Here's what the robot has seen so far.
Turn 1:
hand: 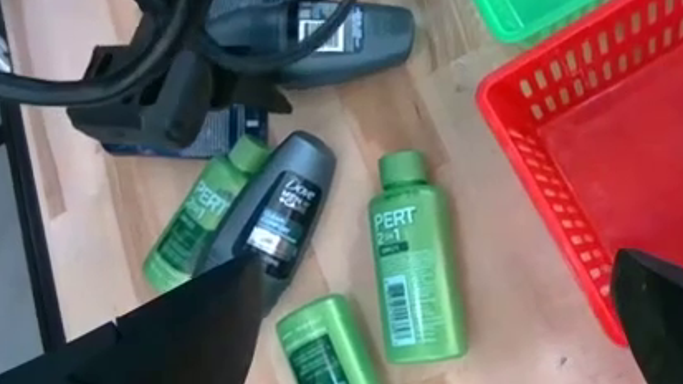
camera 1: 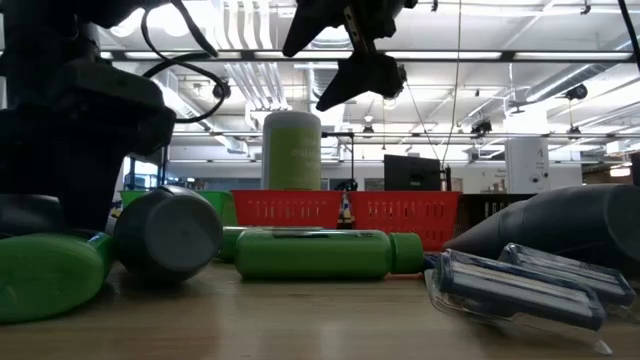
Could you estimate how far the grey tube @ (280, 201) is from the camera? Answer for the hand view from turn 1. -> 271 mm
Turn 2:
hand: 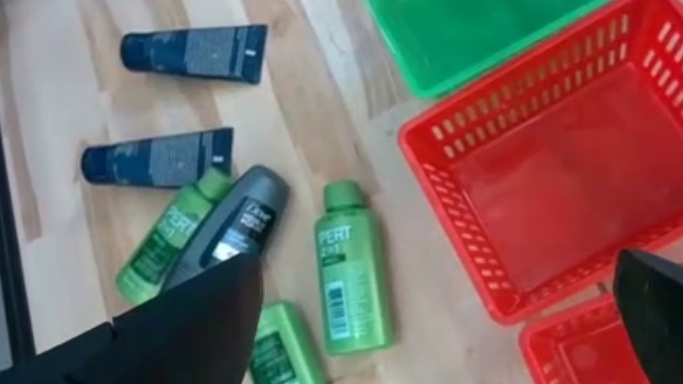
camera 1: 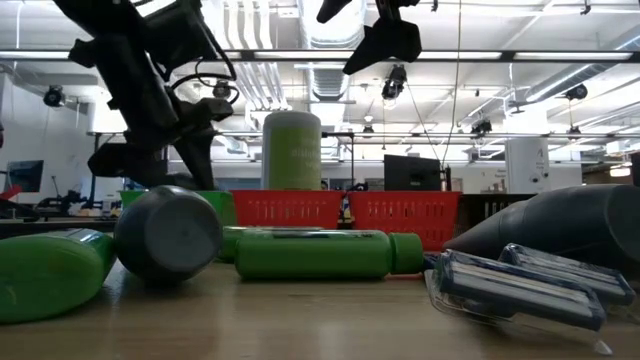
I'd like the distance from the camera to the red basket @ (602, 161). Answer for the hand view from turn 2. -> 289 mm
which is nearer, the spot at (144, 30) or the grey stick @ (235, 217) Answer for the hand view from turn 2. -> the grey stick @ (235, 217)
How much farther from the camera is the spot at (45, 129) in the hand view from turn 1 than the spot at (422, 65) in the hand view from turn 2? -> 64 mm
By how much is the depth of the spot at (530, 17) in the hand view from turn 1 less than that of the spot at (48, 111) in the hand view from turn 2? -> 198 mm
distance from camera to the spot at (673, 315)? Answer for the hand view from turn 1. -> 82 mm
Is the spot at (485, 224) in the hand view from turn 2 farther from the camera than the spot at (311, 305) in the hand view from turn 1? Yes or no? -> yes
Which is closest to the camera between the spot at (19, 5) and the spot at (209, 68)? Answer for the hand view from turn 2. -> the spot at (209, 68)
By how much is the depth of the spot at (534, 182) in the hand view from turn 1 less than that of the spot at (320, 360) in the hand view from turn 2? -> 131 mm
